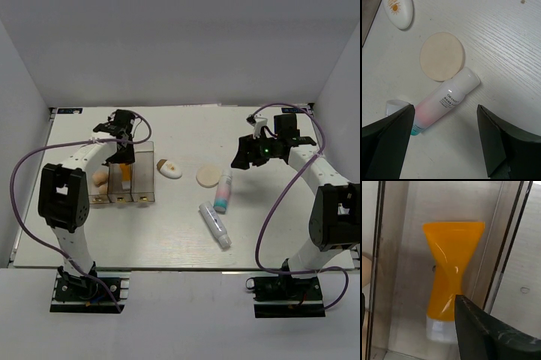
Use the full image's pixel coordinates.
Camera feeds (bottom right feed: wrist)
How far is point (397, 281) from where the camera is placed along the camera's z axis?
0.726 ft

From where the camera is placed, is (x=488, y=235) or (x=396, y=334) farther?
(x=396, y=334)

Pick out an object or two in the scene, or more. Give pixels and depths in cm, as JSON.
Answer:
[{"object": "orange tube", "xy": [451, 271], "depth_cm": 17.3}]

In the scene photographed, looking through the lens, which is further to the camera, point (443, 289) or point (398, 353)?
point (398, 353)

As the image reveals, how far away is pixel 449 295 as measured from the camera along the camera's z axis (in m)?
0.177

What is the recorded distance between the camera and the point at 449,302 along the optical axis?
0.177m

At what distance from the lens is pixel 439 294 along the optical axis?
180 mm

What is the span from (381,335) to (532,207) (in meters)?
0.175

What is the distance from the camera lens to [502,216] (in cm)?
19.6

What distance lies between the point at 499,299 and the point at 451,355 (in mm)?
82

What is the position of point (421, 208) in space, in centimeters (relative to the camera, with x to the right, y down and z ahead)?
(-2.6, -5.3, 19.6)

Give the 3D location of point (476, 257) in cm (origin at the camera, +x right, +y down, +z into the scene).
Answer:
(2.1, -1.1, 20.9)

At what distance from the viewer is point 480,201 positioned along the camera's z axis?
0.193 m

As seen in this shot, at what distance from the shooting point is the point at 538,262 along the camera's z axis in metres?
0.208

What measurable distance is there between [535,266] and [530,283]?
0.017 m

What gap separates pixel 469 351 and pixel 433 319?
78 mm

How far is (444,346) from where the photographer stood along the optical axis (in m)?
0.245

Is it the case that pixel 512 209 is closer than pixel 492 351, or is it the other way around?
pixel 492 351
